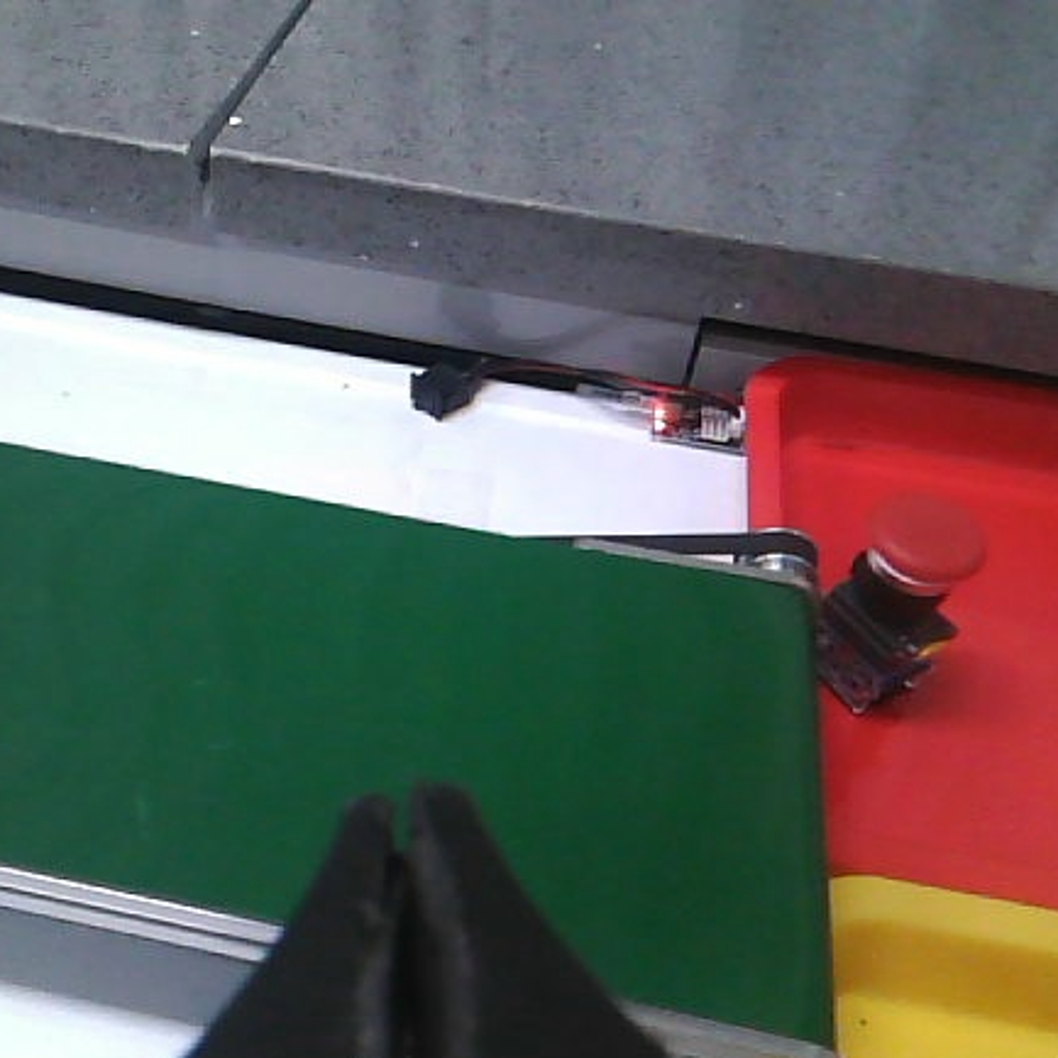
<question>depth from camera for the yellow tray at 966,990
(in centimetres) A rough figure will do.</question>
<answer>The camera is 36 centimetres from the yellow tray at 966,990.</answer>
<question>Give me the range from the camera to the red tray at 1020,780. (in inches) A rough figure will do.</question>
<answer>I'd say 17 inches.</answer>
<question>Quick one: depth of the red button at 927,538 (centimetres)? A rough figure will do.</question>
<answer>39 centimetres.</answer>
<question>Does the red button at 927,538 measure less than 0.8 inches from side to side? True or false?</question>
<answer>false</answer>
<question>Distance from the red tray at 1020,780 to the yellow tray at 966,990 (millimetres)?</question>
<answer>Around 95 millimetres, point to point.</answer>
